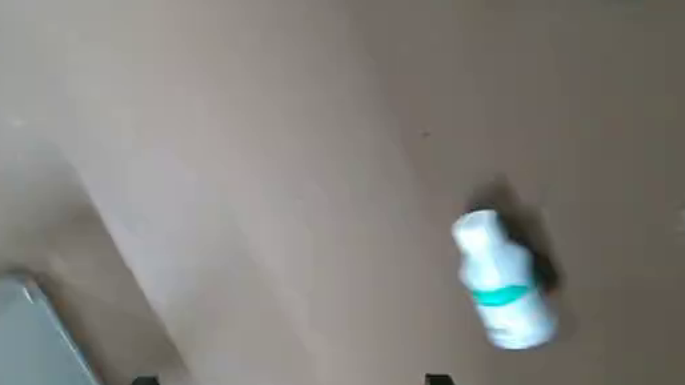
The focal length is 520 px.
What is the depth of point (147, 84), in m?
0.364
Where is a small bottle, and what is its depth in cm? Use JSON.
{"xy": [497, 275], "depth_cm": 35.6}
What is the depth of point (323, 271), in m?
0.404
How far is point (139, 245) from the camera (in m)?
0.404
